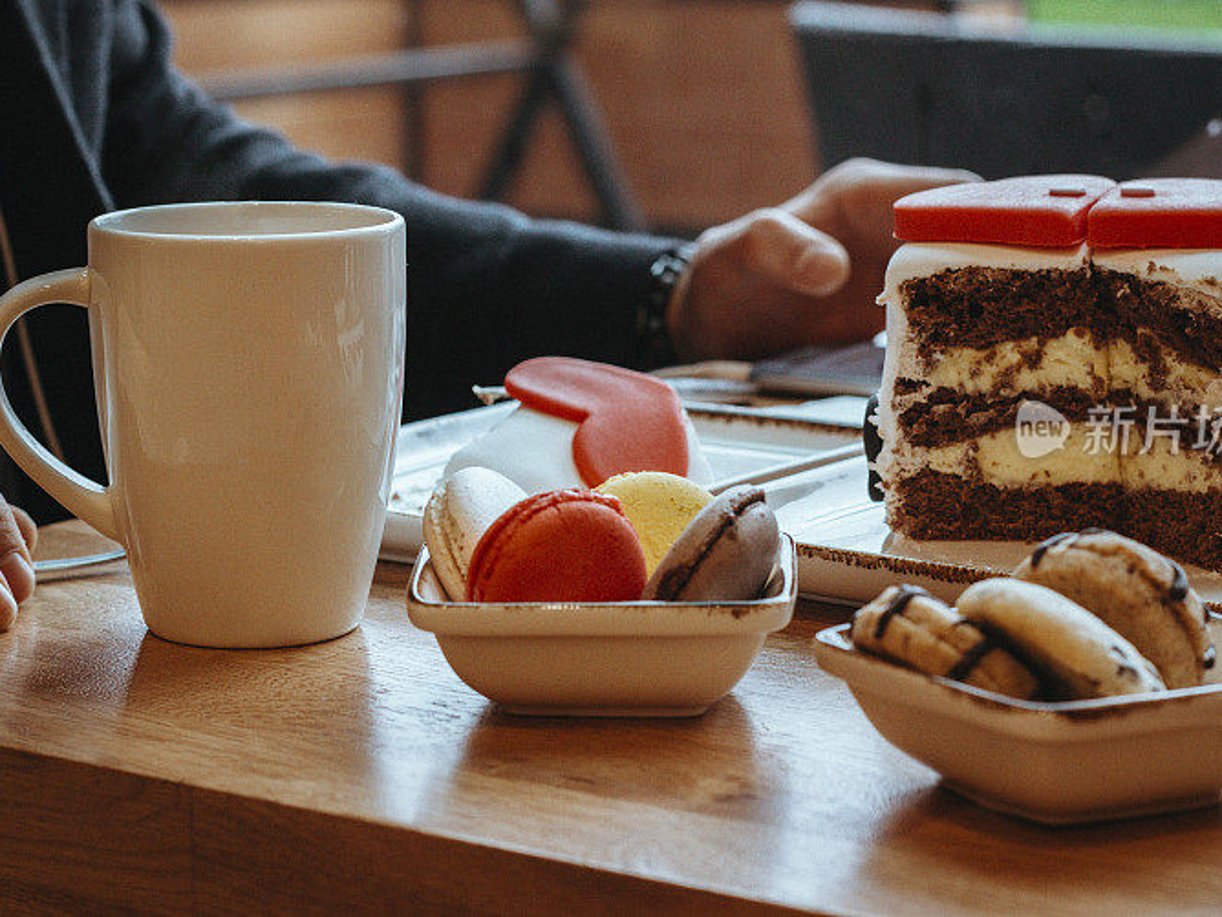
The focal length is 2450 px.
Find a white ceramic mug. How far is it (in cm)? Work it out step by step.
Pixel: (233, 409)
Edge pixels: (214, 204), (255, 643)
Size in pixels = sqrt((255 - 214)^2 + (643 - 204)^2) = 441 px
Physical size: about 11.1 cm
Distance = focal length * physical size / size in pixels = 2450 * 11.1 / 441 = 61.7 cm
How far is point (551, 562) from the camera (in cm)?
57.2
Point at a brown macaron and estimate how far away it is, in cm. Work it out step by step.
Pixel: (939, 643)
Edge pixels: (860, 608), (1038, 687)
Size in pixels = sqrt((1038 - 860)^2 + (687 - 608)^2) = 195 px
Physical size: about 4.1 cm
Distance = focal length * physical size / size in pixels = 2450 * 4.1 / 195 = 51.5 cm
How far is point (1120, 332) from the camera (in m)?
0.722
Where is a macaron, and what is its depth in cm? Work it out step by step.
Pixel: (1058, 639)
Edge pixels: (964, 590), (1162, 689)
Size in pixels = sqrt((1162 - 964)^2 + (689 - 590)^2) = 221 px
Physical size: about 4.7 cm
Distance = focal length * physical size / size in pixels = 2450 * 4.7 / 221 = 52.1 cm
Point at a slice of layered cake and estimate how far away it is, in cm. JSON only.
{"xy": [1116, 366], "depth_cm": 72.9}
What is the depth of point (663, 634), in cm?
56.2
